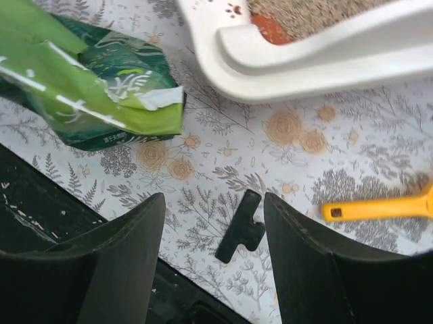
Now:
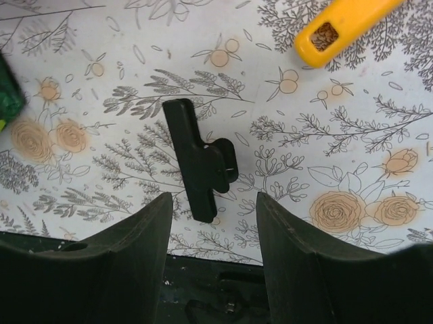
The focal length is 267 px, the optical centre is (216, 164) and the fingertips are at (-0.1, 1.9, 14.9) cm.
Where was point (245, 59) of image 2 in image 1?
[296, 197]
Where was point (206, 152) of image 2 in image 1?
[254, 225]
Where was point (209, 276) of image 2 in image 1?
[188, 299]
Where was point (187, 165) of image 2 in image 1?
[237, 225]
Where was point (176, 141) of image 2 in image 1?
[241, 210]
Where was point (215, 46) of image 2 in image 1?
[288, 183]
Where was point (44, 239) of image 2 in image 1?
[87, 211]
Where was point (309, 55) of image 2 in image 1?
[327, 215]
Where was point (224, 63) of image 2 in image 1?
[286, 192]
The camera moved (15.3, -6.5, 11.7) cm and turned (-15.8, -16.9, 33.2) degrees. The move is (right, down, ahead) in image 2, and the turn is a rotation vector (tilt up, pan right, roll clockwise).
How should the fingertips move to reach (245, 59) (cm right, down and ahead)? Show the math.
Same point in image 1: (296, 197)
Lens distortion: small
With the camera's turn undone = (296, 197) rotated by (15.8, 16.9, -33.2) degrees = (376, 42)
Parallax in x = 376 - 245 = 131 px
Pixels from centre = 376 - 216 = 160 px
Depth = (focal length * move right - pixels from centre * move ahead) / parallax = (267 * 15.3 - 160 * 11.7) / 131 = (4085.1 - 1872) / 131 = 2213.1 / 131 = 16.9 cm
Right of the camera = (x - centre x) * depth / focal length = (245 - 216) * 16.9 / 267 = 1.8 cm
Down from the camera = (y - centre y) * depth / focal length = (59 - 164) * 16.9 / 267 = -6.6 cm
From the fingertips = (right, down, depth) - fingertips = (1.8, -6.6, 16.9) - (-0.1, 1.9, 14.9) = (1.9, -8.5, 2.0) cm
Would closing now pinch that exact spot? no
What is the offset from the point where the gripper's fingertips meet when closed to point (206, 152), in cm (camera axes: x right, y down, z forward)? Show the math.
Same point in image 1: (254, 225)
Lens distortion: small
With the camera's turn undone = (254, 225) rotated by (15.8, 16.9, -33.2) degrees = (344, 99)
Parallax in x = 344 - 206 = 138 px
Pixels from centre = 344 - 216 = 128 px
Depth = (focal length * move right - pixels from centre * move ahead) / parallax = (267 * 15.3 - 128 * 11.7) / 138 = (4085.1 - 1497.6) / 138 = 2587.5 / 138 = 18.8 cm
Right of the camera = (x - centre x) * depth / focal length = (206 - 216) * 18.8 / 267 = -0.7 cm
Down from the camera = (y - centre y) * depth / focal length = (152 - 164) * 18.8 / 267 = -0.8 cm
From the fingertips = (right, down, depth) - fingertips = (-0.7, -0.8, 18.8) - (-0.1, 1.9, 14.9) = (-0.6, -2.7, 3.9) cm
Would closing now pinch that exact spot? no
